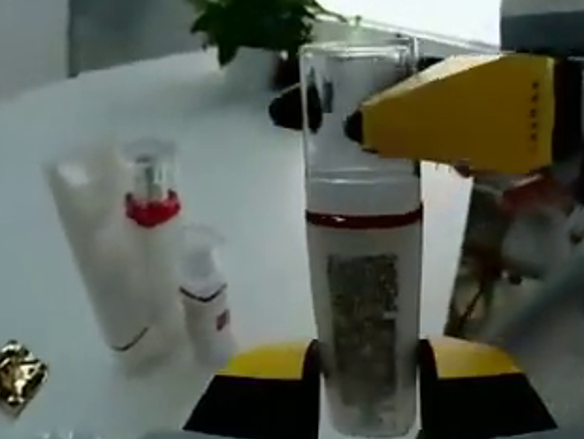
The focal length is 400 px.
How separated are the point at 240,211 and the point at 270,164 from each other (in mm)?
158

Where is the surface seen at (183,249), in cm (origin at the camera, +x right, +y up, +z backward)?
(-7.3, -2.1, -26.1)

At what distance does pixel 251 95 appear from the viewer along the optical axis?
998 millimetres

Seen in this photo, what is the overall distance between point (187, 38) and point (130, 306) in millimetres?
2705

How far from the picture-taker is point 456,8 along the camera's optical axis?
179.4 cm

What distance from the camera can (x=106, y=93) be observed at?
94.0cm

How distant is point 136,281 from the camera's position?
27.3 centimetres

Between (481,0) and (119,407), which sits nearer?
(119,407)

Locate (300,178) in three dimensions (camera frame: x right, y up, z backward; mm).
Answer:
(13, 64, -622)

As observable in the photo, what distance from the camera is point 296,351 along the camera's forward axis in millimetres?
106

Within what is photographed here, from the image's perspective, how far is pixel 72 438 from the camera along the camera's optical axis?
234mm

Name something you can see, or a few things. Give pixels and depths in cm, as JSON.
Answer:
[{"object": "spray bottle", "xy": [362, 272], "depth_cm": 8.9}]

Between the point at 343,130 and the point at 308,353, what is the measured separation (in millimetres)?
60

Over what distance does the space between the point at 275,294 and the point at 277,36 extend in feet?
2.277

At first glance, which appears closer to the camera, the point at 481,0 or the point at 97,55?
the point at 481,0

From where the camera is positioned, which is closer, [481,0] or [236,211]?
[236,211]

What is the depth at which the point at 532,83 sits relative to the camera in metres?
0.071

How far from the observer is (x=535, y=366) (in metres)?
0.222
